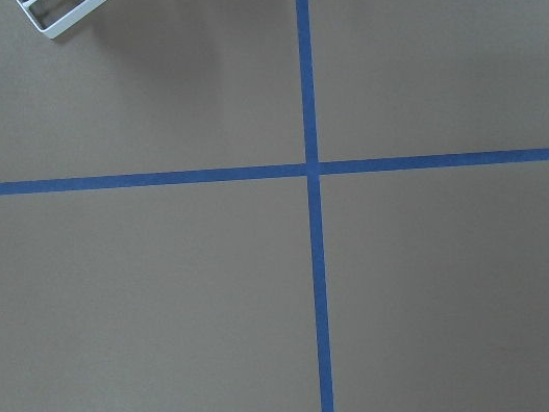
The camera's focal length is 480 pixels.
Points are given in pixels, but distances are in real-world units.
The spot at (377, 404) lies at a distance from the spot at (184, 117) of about 11 inches.
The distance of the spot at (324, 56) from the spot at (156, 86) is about 5 inches.
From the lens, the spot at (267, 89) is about 15 inches away.
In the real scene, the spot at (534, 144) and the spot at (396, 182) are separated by 4 inches, point to point.
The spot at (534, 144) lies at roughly 15 inches from the camera.
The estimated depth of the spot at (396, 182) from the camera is 15 inches.
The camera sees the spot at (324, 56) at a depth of 15 inches.
